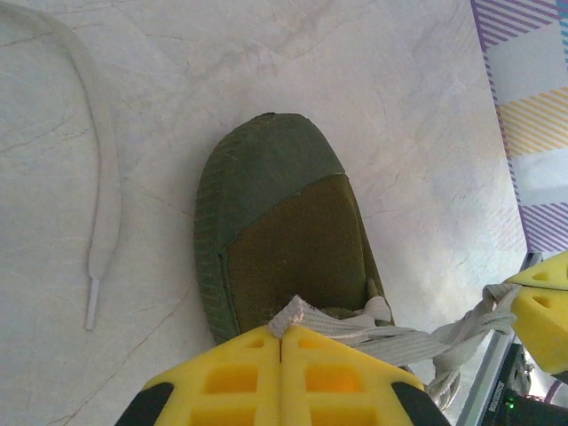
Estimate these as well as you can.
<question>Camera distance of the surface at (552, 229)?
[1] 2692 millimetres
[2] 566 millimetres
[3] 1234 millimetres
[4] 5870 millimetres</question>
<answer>2</answer>
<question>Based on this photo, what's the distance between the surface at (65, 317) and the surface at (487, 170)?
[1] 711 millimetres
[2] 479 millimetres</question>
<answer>2</answer>
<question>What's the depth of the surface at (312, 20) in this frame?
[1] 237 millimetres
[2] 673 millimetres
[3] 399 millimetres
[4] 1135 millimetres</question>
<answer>1</answer>
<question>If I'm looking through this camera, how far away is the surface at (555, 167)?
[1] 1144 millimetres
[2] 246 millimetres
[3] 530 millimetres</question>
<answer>3</answer>
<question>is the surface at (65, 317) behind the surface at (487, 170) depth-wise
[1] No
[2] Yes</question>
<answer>1</answer>
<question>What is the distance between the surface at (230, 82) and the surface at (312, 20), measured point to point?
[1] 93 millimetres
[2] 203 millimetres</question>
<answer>1</answer>
